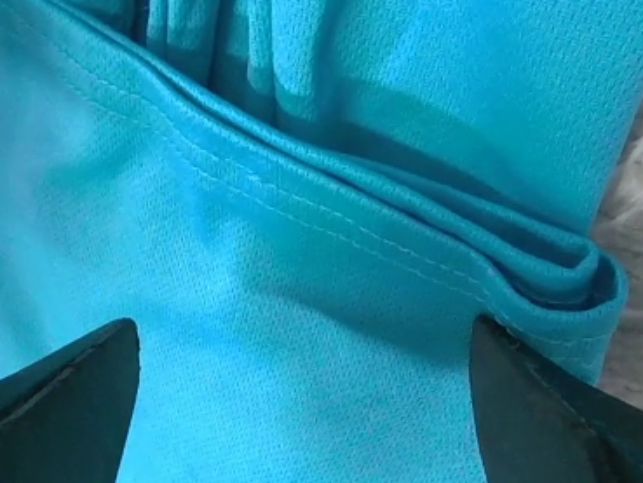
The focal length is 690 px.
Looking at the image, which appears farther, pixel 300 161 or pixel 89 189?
pixel 89 189

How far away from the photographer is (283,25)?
0.137 metres

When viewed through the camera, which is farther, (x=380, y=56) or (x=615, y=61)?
(x=380, y=56)

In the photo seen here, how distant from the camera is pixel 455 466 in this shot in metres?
0.151

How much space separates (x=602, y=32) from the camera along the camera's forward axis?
0.365ft

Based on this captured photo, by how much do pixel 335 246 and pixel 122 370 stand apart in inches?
1.97

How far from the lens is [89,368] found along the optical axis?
119 mm

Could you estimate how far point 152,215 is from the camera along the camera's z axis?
0.169 metres

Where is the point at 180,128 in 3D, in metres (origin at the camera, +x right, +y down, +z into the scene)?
(-0.031, -0.025, 0.151)

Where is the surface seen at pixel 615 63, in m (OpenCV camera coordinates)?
(0.048, -0.029, 0.112)

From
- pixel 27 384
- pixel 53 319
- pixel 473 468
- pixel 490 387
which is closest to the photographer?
pixel 27 384

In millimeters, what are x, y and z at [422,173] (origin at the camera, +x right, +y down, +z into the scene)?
(20, -14, 137)

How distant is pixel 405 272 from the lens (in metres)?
0.139

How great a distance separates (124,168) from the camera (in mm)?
169

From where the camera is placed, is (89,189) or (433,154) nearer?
(433,154)

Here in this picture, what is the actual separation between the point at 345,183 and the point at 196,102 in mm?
37

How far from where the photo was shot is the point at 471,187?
133mm

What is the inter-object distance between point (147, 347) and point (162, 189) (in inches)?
1.90

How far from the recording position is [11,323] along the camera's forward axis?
0.225 m

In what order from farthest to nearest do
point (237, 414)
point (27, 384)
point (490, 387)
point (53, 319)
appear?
point (53, 319) > point (237, 414) > point (490, 387) > point (27, 384)

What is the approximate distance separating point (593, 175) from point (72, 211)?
0.133 metres

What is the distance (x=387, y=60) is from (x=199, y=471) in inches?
4.88
